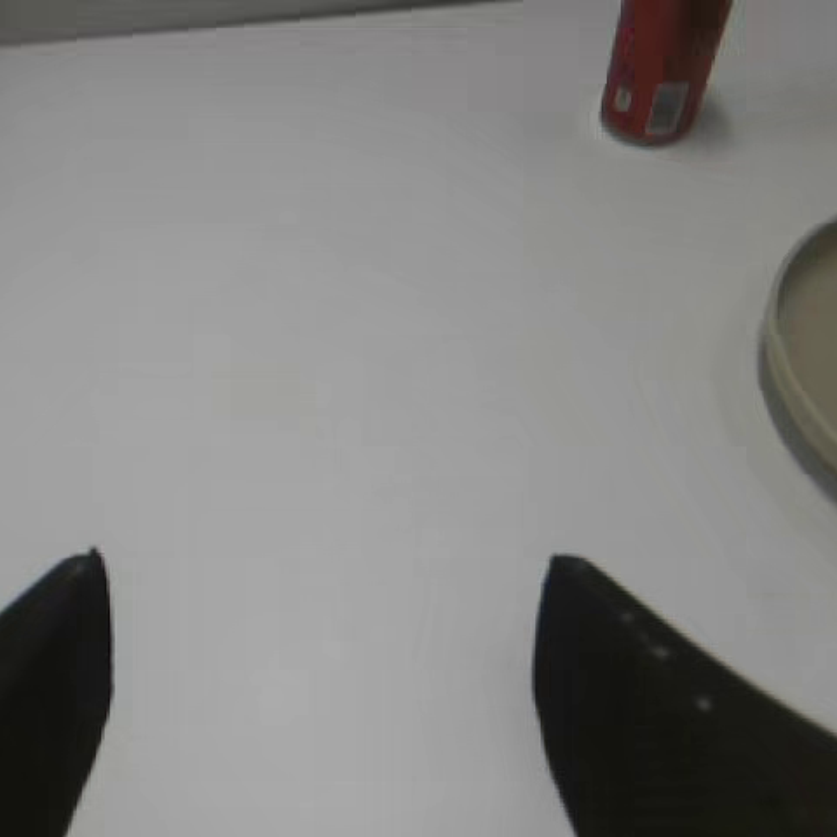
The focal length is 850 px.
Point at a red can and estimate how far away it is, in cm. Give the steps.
Location: (666, 44)
Edge pixels: (613, 57), (709, 76)
Span in pixels = √((709 − 613)² + (76 − 57)²) = 98 px
True span ≈ 5.5 cm
Depth = focal length × true span ÷ span in pixels = 850 × 5.5 ÷ 98 = 47.7 cm
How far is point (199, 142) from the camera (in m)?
0.58
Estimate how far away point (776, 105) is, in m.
0.55
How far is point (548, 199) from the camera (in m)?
0.51
